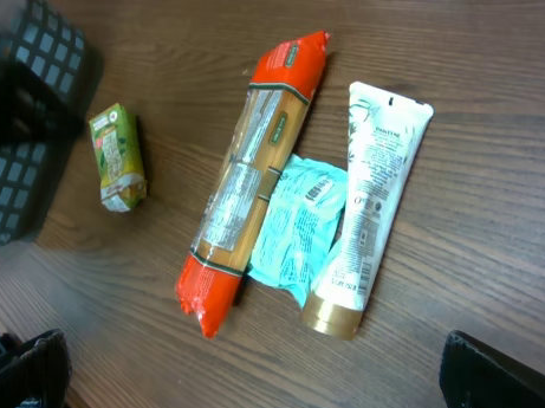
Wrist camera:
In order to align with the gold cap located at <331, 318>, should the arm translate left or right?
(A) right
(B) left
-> A
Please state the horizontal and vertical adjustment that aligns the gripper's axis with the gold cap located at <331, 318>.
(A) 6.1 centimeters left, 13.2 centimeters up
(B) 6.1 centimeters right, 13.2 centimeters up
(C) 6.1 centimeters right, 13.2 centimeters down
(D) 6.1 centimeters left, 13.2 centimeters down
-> C
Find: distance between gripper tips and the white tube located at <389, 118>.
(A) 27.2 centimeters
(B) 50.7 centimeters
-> A
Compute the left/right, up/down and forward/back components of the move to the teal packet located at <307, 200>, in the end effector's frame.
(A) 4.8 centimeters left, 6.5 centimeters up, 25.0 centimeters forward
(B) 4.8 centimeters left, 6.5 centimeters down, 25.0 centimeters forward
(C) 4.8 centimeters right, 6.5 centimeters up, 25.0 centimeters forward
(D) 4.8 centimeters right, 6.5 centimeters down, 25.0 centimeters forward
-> D
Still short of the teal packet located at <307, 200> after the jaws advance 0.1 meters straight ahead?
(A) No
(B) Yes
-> B
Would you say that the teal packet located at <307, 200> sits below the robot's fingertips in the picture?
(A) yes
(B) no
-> B
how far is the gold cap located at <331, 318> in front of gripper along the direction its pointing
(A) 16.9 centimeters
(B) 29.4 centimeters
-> A
